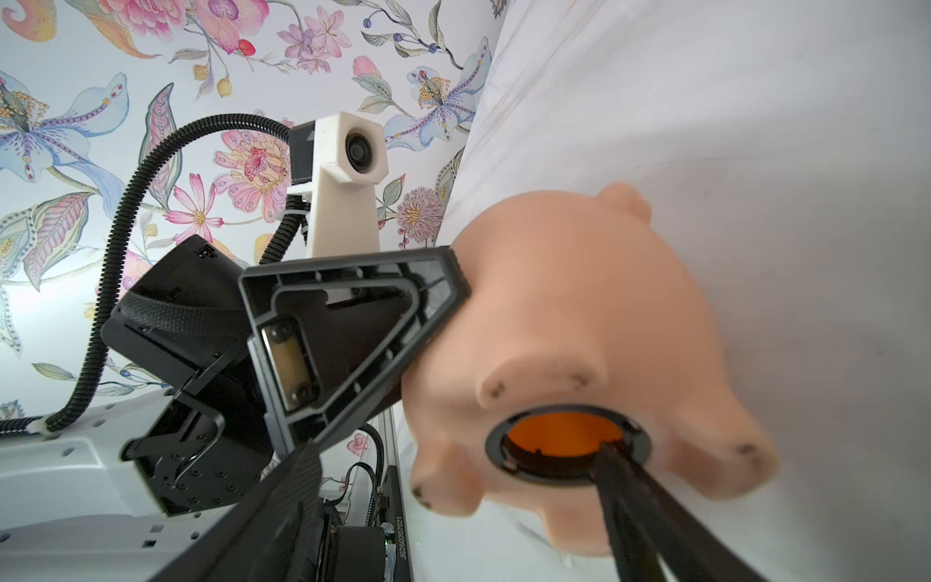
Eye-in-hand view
the pink piggy bank seen at x=580, y=313 alignment move from the gripper axis: right by 29 mm; up by 48 mm
the pink piggy bank seen at x=580, y=313 z-depth: 76 mm
